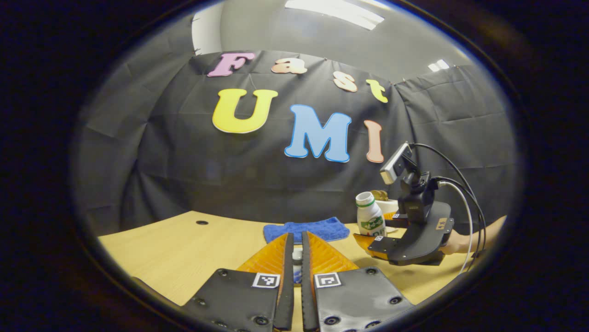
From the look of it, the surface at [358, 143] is 82.1 centimetres from the camera.
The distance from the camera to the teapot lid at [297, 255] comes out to 9.7 centimetres.
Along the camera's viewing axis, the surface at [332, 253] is 9.2 centimetres out.
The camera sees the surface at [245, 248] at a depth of 38.2 centimetres.
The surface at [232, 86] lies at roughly 70.9 centimetres from the camera.
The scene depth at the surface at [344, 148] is 79.0 centimetres.
